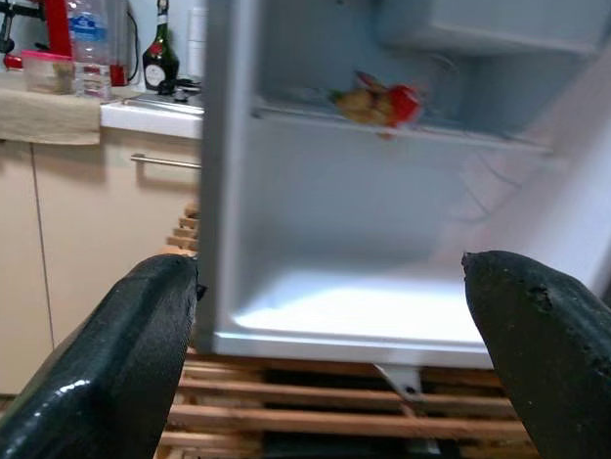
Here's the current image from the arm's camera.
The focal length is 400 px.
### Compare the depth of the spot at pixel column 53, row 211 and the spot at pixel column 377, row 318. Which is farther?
the spot at pixel column 53, row 211

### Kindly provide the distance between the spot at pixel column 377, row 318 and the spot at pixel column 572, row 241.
21.8 cm

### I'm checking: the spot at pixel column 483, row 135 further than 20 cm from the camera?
yes

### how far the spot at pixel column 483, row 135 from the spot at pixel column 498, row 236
13.6 cm

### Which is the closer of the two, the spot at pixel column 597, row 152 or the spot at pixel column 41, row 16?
the spot at pixel column 597, row 152

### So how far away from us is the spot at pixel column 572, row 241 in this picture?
40.9 cm

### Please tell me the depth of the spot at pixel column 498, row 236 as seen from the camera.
52.8 cm

